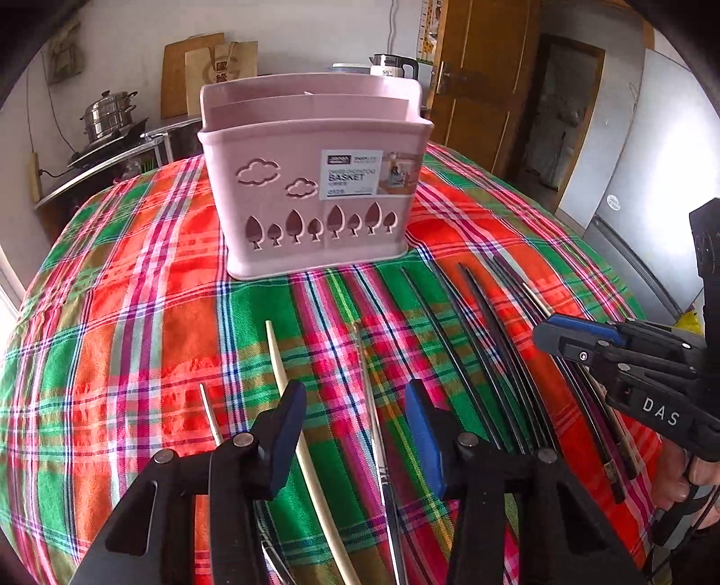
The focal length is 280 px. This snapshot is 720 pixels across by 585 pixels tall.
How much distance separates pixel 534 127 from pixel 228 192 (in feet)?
11.78

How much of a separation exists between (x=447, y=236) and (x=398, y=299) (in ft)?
0.32

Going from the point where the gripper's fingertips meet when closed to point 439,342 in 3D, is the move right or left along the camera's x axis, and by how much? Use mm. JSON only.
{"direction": "right", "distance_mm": 52}

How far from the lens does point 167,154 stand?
733 millimetres

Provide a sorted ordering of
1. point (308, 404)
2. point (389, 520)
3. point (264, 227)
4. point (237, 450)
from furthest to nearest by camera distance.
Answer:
1. point (264, 227)
2. point (308, 404)
3. point (389, 520)
4. point (237, 450)

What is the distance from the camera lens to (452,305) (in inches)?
7.33

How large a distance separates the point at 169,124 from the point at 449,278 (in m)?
1.15

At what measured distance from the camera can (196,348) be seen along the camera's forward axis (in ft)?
0.48

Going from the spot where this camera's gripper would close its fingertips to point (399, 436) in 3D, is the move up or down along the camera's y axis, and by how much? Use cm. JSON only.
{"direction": "down", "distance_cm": 2.6}

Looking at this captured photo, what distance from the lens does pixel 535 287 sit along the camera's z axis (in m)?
0.21

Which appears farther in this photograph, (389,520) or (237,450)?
(389,520)

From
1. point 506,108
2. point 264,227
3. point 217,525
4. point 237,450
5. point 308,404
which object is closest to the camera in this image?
point 217,525

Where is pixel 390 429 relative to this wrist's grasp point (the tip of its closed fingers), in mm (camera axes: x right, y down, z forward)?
(17, 22, -1)

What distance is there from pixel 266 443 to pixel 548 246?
34.0 cm

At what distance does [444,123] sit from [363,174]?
132.7 cm

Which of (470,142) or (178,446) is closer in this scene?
(178,446)

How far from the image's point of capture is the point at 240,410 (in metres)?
0.13

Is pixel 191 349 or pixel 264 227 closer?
pixel 191 349

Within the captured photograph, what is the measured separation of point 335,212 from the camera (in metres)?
0.18

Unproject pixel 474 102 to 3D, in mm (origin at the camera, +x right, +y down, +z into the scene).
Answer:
(611, -1105, 1026)

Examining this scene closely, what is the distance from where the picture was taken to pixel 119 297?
0.534ft

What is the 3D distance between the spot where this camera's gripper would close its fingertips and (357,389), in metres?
0.01

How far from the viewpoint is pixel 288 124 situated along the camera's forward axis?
120 millimetres

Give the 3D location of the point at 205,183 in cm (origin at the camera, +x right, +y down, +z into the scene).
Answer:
(-20.1, -17.5, 29.9)

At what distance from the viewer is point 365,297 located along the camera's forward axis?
18.4 centimetres

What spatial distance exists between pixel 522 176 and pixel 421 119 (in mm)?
3549

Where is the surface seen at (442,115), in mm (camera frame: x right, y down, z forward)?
(413, -961, 1035)
